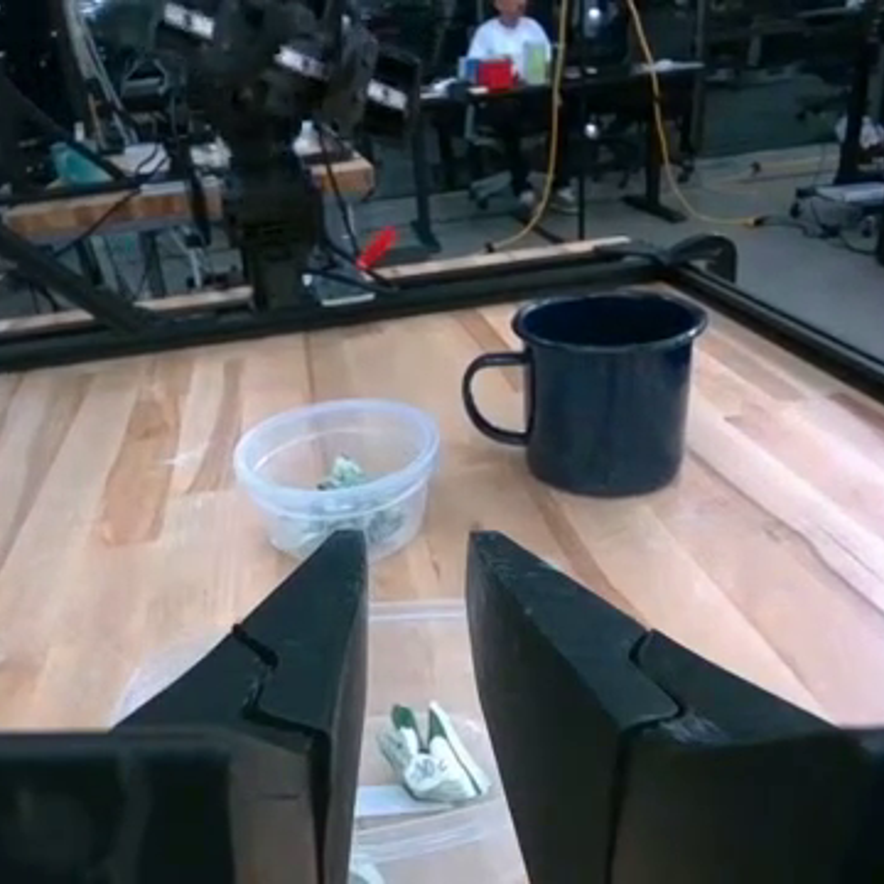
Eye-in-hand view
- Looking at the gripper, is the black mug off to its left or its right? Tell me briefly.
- Hmm, right.
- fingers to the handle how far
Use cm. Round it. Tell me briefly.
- About 36 cm.
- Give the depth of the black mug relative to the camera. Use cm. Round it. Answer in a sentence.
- It's about 42 cm away.
